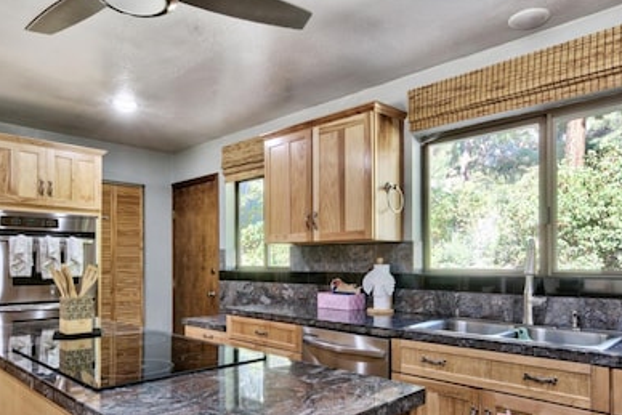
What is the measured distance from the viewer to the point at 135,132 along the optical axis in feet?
14.6

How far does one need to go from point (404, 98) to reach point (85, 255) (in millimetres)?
2658

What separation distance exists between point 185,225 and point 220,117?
1.47 metres

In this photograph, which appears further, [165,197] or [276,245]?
[165,197]

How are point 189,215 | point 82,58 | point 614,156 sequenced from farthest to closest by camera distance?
point 189,215
point 82,58
point 614,156

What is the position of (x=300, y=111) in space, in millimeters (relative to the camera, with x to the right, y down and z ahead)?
(-89, -754, 3909)

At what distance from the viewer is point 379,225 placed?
2935 mm

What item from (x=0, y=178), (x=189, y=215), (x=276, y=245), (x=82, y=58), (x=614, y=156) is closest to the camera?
(x=614, y=156)

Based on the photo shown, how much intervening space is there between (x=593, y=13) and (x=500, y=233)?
1.16 m

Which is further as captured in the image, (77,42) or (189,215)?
(189,215)

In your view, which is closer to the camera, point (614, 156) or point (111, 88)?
point (614, 156)

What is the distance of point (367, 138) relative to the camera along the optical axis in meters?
2.96

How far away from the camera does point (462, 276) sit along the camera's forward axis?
2.77m

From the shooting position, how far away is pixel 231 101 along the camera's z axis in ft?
12.0

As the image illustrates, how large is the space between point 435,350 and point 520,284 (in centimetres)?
73

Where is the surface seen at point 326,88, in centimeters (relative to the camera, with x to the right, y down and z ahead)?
(10, -81, 342)

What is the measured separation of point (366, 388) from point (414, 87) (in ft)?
7.90

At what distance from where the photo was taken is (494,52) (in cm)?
280

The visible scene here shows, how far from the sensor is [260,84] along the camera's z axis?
329 cm

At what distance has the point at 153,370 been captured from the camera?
4.16 ft

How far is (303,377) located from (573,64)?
6.77ft

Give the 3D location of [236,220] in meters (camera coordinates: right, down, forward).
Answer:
(-0.70, 0.13, 4.46)

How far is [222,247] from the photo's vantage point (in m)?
4.48
